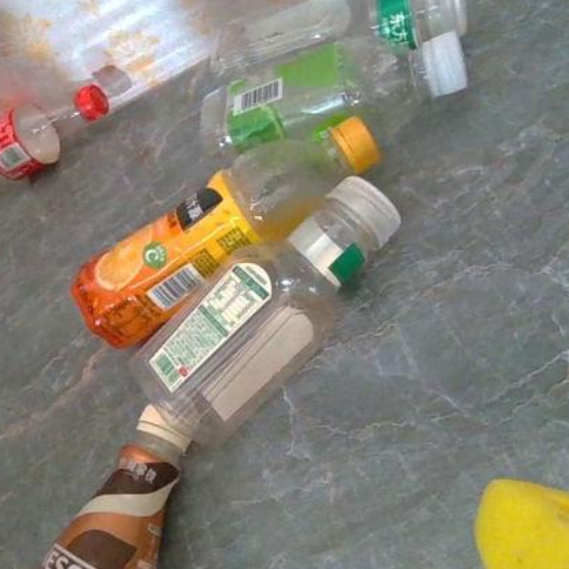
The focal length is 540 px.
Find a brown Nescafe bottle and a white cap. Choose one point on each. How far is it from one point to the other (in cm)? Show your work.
Brown Nescafe bottle: pixel (98, 562), depth ≈ 26.2 cm
White cap: pixel (374, 210), depth ≈ 27.7 cm
Gap across the image ≈ 22.3 cm
Depth gap = 27.7 − 26.2 = 1.5 cm
Straight-line distance = √(gap across the image² + depth gap²) = √(22.3² + 1.5²) = 22.4 cm
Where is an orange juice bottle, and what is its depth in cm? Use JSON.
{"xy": [174, 252], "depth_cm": 32.0}
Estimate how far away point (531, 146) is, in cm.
29.1
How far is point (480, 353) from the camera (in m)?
0.260
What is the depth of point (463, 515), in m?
0.234
